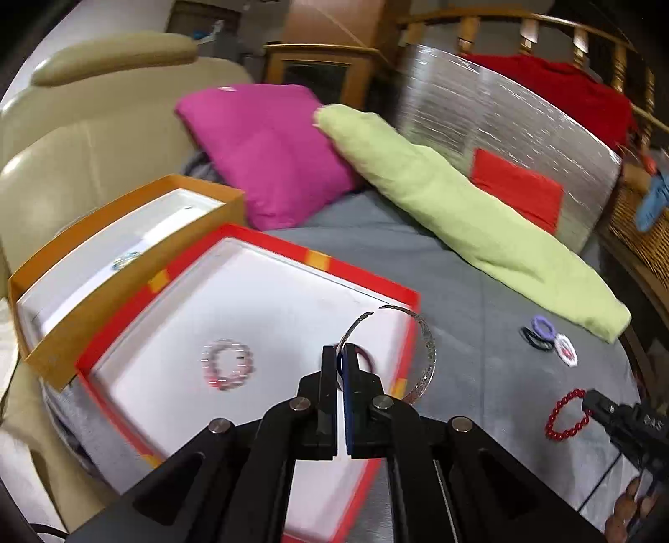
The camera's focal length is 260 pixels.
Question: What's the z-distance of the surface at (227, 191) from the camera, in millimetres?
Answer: 350 mm

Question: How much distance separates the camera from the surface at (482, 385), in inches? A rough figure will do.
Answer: 9 in

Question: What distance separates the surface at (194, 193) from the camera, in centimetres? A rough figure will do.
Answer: 36 cm

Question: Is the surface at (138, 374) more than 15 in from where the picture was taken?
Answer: no

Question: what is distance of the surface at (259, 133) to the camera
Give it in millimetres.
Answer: 377 mm

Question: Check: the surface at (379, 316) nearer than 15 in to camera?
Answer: yes

